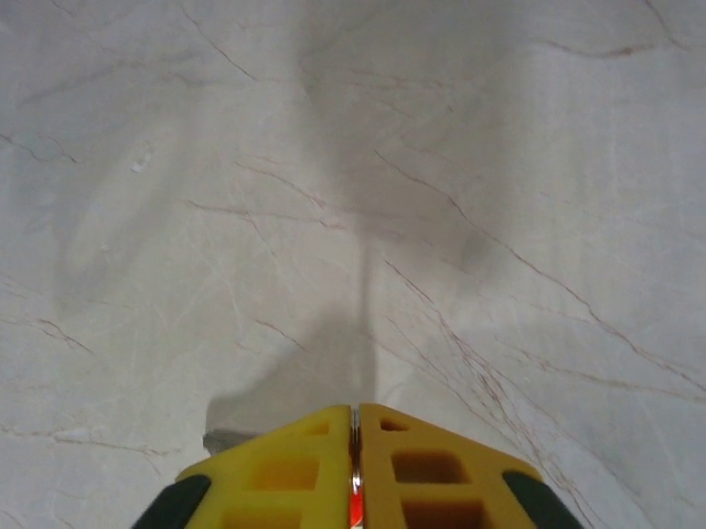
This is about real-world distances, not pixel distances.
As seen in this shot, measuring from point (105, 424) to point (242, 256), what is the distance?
0.238 ft

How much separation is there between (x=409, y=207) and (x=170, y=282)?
0.275ft

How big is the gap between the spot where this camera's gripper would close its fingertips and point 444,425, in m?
0.025

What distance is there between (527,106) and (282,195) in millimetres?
75

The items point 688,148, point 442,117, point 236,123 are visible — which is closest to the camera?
point 688,148

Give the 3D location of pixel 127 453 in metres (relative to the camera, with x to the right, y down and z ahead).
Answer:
(-0.070, 0.059, 0.136)

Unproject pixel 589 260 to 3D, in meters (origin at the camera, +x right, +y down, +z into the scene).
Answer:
(0.057, -0.001, 0.102)

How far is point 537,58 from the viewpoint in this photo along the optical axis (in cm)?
11.8

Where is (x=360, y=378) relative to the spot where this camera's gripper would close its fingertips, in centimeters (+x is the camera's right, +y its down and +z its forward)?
(0.2, -0.5, 2.2)

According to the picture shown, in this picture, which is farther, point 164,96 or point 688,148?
point 164,96

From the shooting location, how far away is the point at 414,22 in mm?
135

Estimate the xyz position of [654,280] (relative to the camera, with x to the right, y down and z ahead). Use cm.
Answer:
(6.9, 0.3, 9.6)

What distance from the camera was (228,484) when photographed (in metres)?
0.062

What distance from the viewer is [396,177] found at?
0.410 ft

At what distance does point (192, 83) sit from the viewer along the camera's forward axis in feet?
0.542

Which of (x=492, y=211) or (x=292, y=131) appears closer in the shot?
(x=492, y=211)

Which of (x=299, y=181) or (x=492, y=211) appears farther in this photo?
(x=299, y=181)

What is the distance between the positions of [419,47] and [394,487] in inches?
4.83

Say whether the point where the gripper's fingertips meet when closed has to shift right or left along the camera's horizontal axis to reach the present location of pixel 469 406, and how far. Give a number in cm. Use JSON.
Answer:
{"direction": "right", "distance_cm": 2.8}

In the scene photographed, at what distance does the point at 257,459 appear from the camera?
0.229 feet

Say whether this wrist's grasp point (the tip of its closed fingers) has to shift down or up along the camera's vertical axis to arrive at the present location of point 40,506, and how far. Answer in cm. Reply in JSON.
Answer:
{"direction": "down", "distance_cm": 4.5}

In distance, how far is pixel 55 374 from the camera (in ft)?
0.509

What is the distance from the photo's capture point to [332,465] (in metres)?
0.066

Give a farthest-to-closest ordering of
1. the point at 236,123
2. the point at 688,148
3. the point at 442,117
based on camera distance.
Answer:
the point at 236,123
the point at 442,117
the point at 688,148

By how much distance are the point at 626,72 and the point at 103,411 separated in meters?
0.184

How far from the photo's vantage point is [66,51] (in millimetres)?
201
